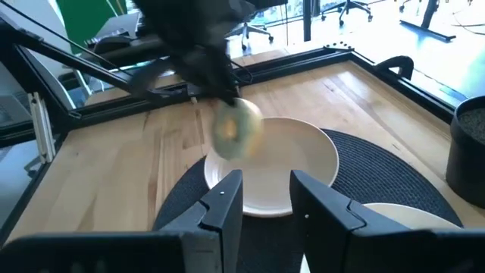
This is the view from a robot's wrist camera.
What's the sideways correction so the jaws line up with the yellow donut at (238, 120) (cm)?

Left 2.1 cm

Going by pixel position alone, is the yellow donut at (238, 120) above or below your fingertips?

Above

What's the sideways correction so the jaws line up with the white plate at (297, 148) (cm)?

Right 7.4 cm

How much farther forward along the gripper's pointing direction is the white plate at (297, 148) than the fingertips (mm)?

280 mm

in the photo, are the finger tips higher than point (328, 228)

Yes

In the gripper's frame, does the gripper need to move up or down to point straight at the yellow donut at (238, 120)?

Down

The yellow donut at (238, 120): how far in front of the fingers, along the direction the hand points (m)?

0.197 m

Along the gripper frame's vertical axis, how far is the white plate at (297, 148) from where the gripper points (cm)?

Down 10.4 cm

